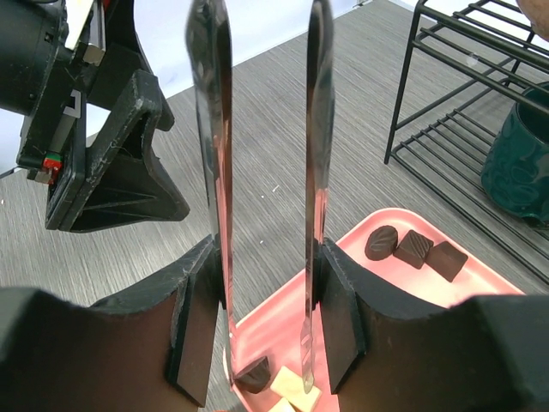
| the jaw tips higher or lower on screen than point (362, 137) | lower |
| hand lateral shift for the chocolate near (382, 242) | right: 97 mm |
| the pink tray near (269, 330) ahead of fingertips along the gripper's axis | 19 mm |
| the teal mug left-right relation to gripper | right |
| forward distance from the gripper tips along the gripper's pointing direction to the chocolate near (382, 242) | 85 mm |
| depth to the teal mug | 269 mm |
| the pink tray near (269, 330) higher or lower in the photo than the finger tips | lower |
